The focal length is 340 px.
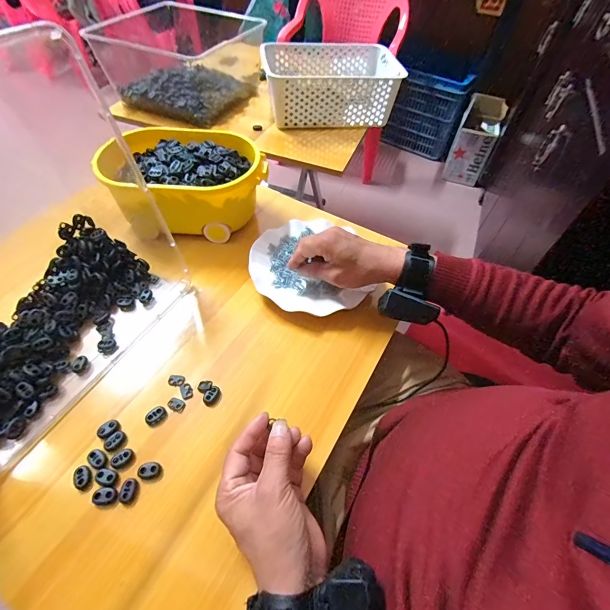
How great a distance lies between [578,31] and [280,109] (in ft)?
3.03

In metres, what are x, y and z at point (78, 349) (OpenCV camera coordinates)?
(-0.279, 0.055, 0.414)

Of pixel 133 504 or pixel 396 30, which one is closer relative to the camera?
pixel 133 504

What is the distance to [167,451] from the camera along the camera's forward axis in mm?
353

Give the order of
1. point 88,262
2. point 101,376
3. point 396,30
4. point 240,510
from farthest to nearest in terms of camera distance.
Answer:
point 396,30
point 88,262
point 101,376
point 240,510

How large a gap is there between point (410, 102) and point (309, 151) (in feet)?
3.51

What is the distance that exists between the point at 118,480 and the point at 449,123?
6.060 feet

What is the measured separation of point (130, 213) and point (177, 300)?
0.558ft

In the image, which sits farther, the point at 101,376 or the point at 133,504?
the point at 101,376

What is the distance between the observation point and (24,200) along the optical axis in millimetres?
1812

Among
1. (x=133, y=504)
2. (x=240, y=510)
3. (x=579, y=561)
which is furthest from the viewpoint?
(x=133, y=504)

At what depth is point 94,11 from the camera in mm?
1775

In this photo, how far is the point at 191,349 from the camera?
1.403 ft

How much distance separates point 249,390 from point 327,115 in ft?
2.17

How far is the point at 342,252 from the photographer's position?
0.40 m

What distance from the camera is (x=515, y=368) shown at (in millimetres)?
433

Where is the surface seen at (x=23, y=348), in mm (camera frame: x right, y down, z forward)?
(-324, 50, 388)

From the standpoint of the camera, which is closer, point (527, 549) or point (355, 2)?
point (527, 549)

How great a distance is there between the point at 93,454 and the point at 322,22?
68.04 inches

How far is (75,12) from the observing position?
1779 mm

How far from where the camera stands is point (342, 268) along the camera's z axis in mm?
412

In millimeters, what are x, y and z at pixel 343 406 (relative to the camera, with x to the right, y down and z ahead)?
(47, 125, 413)

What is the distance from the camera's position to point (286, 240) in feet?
1.75
